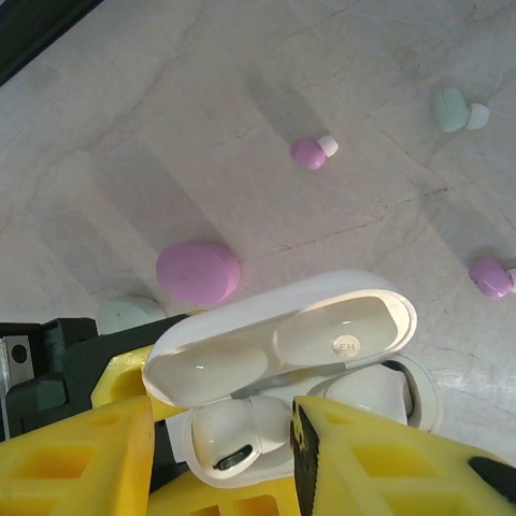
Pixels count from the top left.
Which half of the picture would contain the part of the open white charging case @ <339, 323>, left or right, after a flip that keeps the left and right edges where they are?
right
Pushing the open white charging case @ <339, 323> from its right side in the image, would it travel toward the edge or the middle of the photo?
the middle
